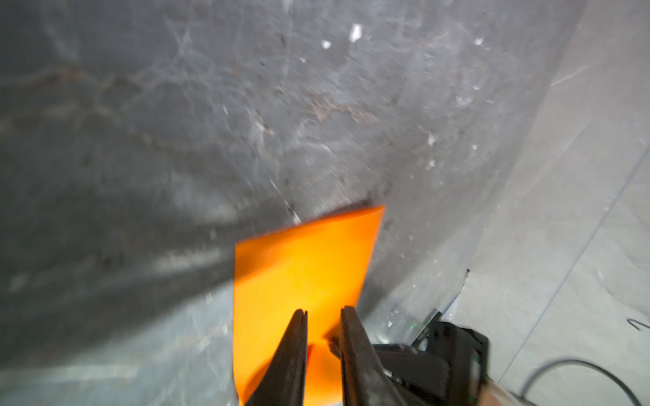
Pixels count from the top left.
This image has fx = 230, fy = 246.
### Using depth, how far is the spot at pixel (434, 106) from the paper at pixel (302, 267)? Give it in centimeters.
roughly 13.3cm

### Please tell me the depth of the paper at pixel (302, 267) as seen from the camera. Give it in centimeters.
The camera is 12.0cm from the paper at pixel (302, 267).

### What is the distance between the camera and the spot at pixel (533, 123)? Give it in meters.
About 0.548m from the camera.

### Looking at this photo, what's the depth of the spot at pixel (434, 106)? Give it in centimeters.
Looks like 15.8cm.

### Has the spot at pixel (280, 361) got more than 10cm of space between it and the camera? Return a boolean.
False

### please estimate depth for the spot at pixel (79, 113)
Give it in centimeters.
The depth is 4.9cm.

